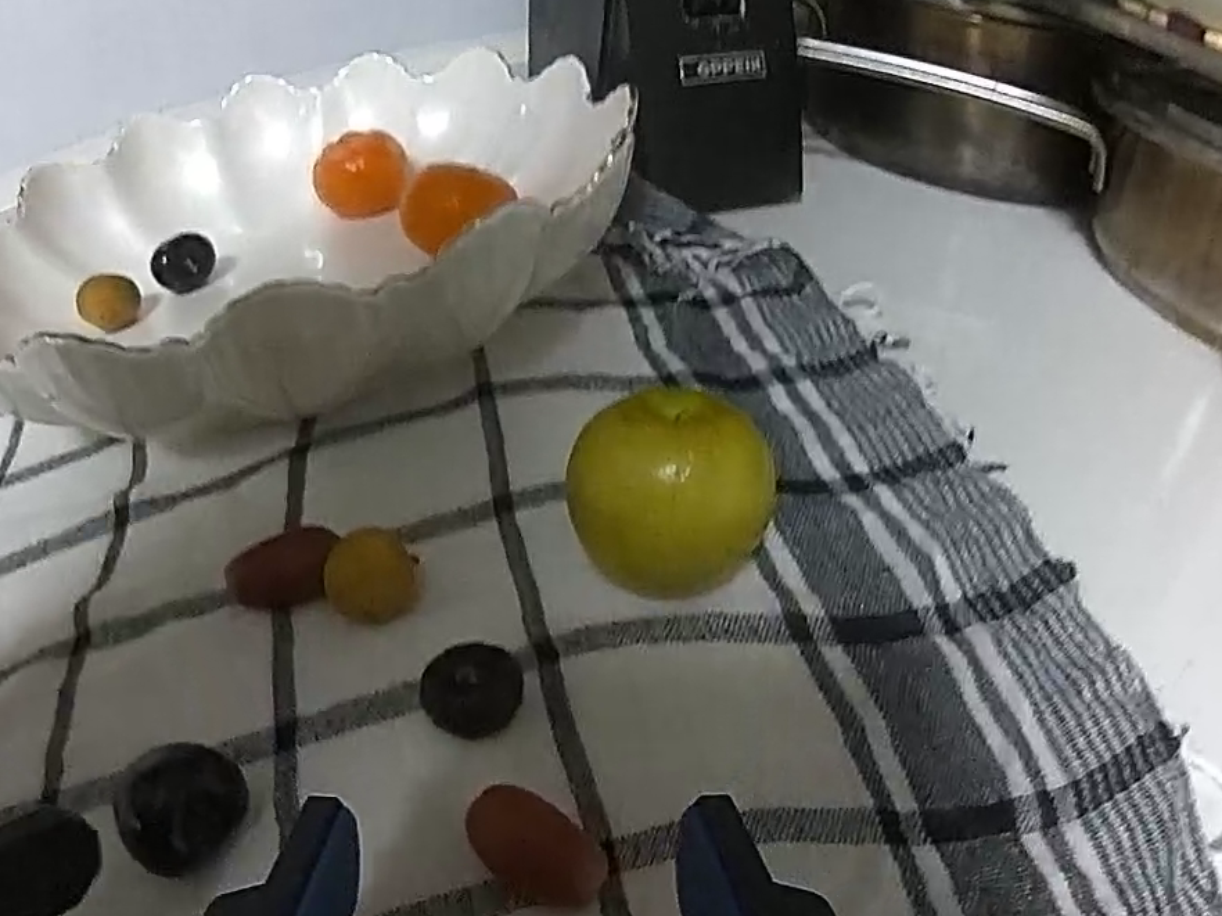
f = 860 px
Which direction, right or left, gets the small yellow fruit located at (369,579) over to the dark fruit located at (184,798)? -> Left
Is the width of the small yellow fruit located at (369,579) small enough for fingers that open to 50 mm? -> Yep
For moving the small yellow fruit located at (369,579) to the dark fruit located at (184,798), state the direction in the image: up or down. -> Down
